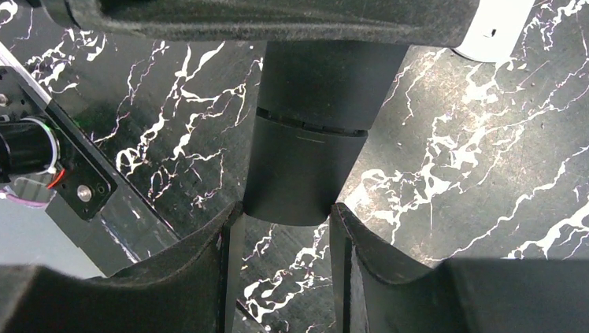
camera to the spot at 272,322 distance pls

Roughly 37.1 cm from the viewpoint.

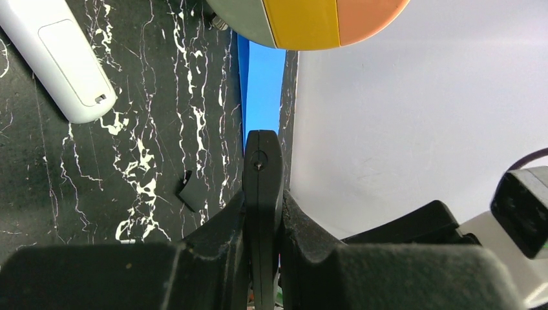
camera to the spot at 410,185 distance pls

Roughly 71.8 cm from the viewpoint.

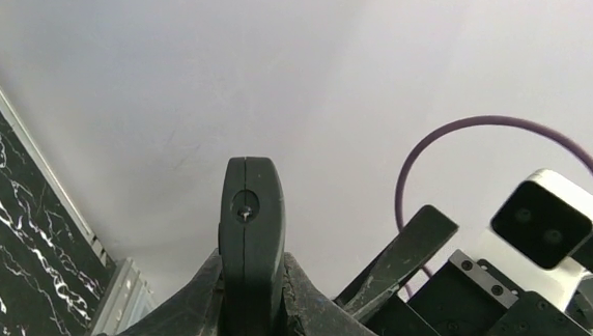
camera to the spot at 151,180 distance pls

Roughly 76.4 cm from the viewpoint.

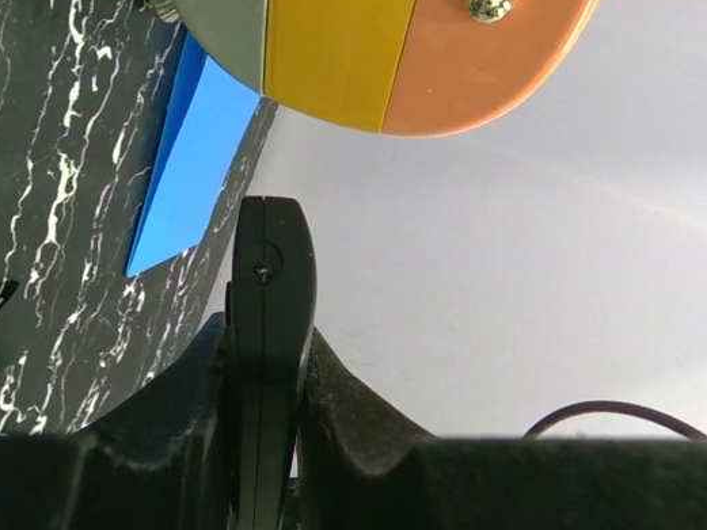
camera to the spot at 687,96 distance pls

Roughly 74.4 cm from the viewpoint.

